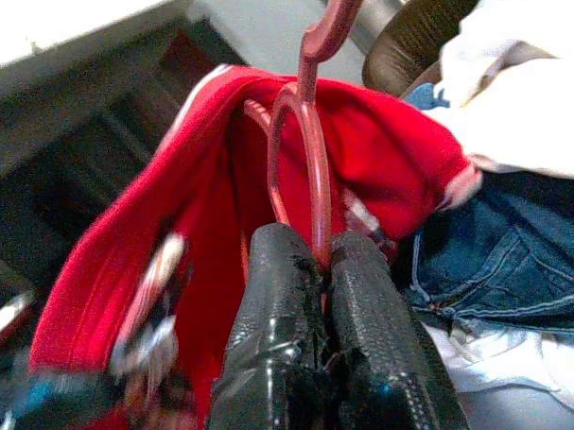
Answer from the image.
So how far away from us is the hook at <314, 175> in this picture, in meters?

0.090 m

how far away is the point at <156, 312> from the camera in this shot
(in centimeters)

18.0 cm

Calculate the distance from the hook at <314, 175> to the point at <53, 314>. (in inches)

5.3 in

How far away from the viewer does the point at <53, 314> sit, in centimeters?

15.9 cm

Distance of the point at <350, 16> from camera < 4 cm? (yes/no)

no

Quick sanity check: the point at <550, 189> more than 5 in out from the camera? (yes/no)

yes

